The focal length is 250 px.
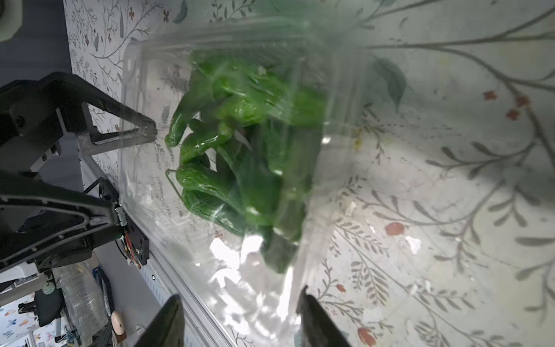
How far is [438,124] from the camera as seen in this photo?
0.428 feet

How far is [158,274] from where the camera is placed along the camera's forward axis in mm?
408

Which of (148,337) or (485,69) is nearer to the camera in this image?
(148,337)

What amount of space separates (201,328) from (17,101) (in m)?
0.33

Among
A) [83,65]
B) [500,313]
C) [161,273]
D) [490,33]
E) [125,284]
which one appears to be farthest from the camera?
[125,284]

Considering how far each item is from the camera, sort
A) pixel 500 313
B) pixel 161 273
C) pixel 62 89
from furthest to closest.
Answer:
pixel 161 273 > pixel 62 89 > pixel 500 313

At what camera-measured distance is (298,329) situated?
0.732ft

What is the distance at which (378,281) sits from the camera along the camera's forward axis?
0.17 m

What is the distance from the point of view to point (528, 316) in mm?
129

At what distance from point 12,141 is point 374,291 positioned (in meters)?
0.26

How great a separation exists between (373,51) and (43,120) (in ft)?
0.77

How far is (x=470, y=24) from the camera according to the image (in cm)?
11.6

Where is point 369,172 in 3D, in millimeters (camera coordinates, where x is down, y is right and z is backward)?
(-1, 52, -156)

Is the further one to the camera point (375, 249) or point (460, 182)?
point (375, 249)

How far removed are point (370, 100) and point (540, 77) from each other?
0.06 meters

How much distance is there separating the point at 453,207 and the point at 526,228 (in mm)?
24

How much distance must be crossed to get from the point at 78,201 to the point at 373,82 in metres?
0.17

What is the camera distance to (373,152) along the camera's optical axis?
0.15 meters

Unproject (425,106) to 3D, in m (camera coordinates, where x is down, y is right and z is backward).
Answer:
(-0.031, 0.071, -0.132)

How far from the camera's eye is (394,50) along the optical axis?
134 mm

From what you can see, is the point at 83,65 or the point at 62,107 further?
the point at 83,65

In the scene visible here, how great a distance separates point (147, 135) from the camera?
217mm

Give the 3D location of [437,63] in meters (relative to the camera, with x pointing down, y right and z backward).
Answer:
(-0.048, 0.072, -0.125)
